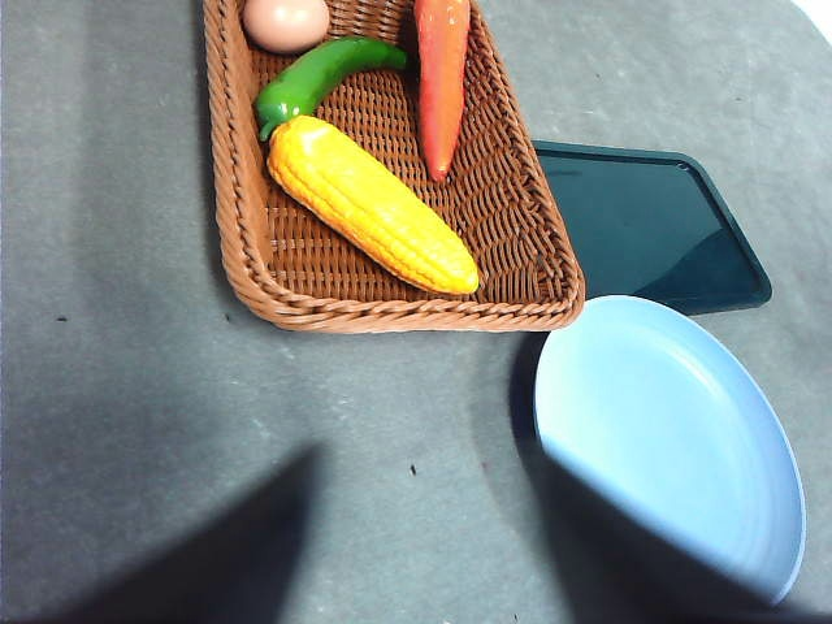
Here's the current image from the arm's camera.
> In the wrist camera's frame, what's the left/right, up/down and forward/back translation from the basket at (246, 246) to the corn at (371, 204)? Answer in cm. Use signs: + is left and up and forward.
(-5.0, 2.9, 5.7)
> Look at the basket at (246, 246): is the carrot to its left or its right in the photo?
right
> Lateral avoidance of the green pepper: which direction should the gripper move?
right
